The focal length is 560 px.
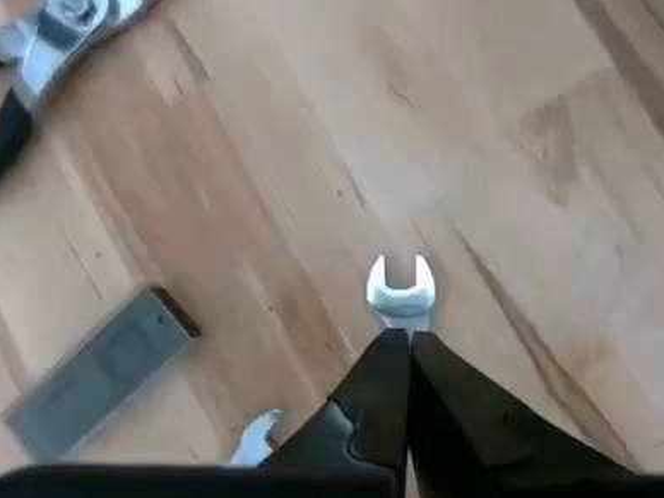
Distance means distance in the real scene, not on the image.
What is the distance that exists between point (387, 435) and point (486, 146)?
13.6 centimetres

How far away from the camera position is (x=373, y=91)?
18.6cm

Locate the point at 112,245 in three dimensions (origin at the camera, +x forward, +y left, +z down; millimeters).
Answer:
(195, 76, -1)

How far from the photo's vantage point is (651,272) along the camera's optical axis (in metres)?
0.169

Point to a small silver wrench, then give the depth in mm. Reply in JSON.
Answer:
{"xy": [397, 293], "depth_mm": 179}

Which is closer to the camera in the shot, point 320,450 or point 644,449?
point 320,450

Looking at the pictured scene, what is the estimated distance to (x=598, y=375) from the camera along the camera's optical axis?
16.9 cm

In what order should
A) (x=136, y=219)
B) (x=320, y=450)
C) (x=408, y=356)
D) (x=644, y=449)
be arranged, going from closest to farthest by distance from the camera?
(x=320, y=450), (x=408, y=356), (x=644, y=449), (x=136, y=219)

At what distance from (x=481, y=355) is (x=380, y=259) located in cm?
4.5

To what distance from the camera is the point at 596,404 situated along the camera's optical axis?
0.169 m

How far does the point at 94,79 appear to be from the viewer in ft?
0.660

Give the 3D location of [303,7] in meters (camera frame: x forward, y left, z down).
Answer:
(0.192, 0.010, -0.083)

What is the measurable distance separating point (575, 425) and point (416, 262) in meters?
0.071

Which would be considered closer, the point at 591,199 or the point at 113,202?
the point at 591,199

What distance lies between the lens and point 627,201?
17.2cm

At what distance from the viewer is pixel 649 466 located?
0.541 ft

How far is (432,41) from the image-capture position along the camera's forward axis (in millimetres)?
185

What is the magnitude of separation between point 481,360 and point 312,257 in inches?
2.53
